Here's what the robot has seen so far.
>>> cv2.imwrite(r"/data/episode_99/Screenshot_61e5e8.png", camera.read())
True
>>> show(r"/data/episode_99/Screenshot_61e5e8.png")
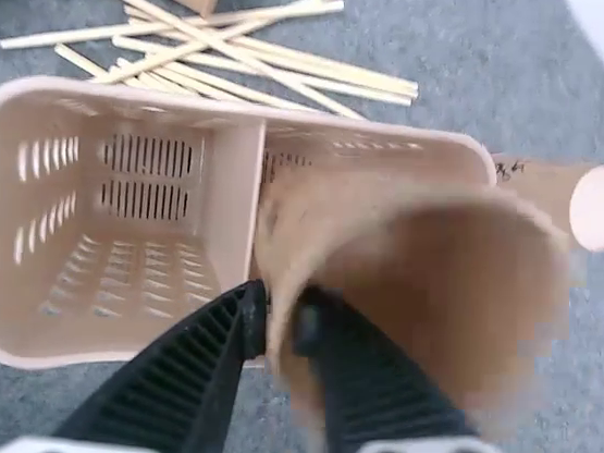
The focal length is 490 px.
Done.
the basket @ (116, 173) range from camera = 11.1 inches
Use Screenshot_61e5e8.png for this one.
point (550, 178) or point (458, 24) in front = Point (550, 178)
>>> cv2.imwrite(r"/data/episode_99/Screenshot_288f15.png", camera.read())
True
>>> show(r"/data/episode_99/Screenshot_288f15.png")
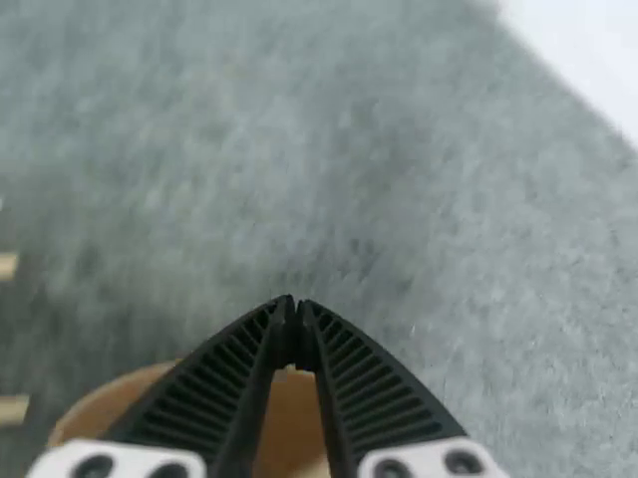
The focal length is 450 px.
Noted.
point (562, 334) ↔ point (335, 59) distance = 7.3 inches
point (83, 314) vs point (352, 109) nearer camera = Point (83, 314)
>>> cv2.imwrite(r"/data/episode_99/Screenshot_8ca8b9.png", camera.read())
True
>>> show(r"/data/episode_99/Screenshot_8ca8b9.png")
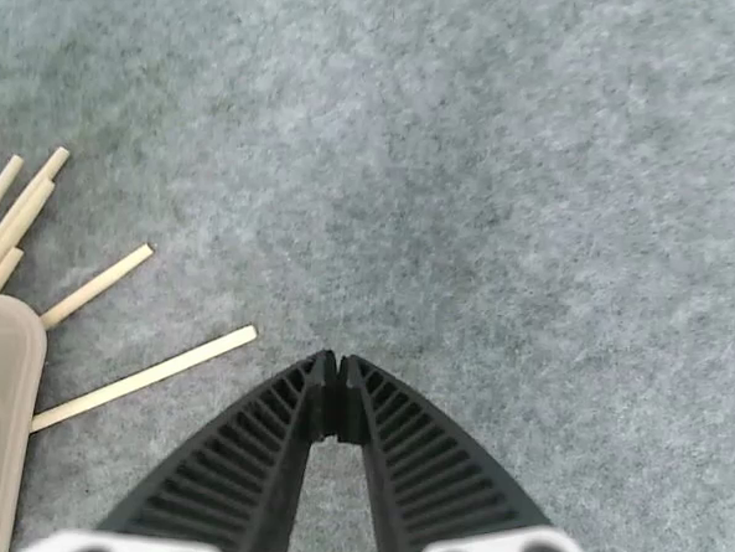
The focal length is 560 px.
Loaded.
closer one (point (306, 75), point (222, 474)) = Point (222, 474)
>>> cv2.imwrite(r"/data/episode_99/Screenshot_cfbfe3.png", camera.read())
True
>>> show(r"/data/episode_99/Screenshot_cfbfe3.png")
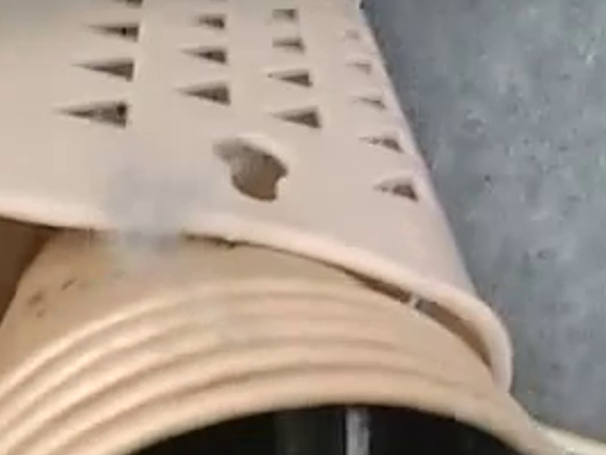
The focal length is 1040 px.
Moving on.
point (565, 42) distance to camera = 13.9 inches
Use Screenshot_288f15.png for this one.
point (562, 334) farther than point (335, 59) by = 2.2 inches
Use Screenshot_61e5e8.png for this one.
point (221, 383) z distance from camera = 3.9 inches
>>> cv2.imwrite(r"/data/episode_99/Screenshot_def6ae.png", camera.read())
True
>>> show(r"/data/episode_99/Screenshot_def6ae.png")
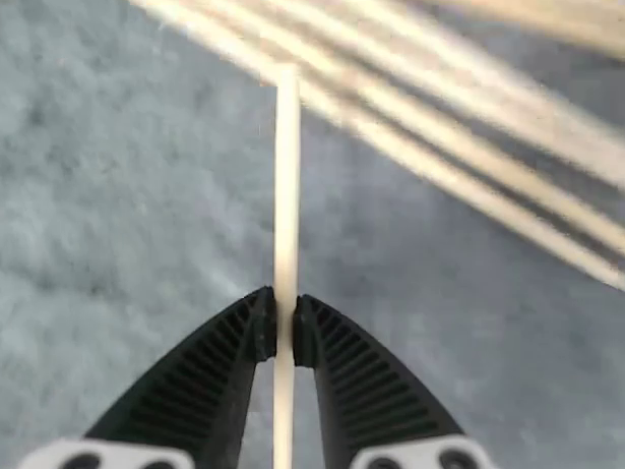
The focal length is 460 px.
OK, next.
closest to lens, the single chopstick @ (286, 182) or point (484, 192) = The single chopstick @ (286, 182)
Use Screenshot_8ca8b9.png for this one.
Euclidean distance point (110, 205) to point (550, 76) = 6.7 inches
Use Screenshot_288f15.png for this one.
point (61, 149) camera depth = 5.6 inches
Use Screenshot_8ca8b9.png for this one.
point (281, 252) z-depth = 8.2 inches
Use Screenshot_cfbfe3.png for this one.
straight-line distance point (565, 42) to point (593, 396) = 4.8 inches
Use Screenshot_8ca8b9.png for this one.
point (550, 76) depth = 8.1 inches
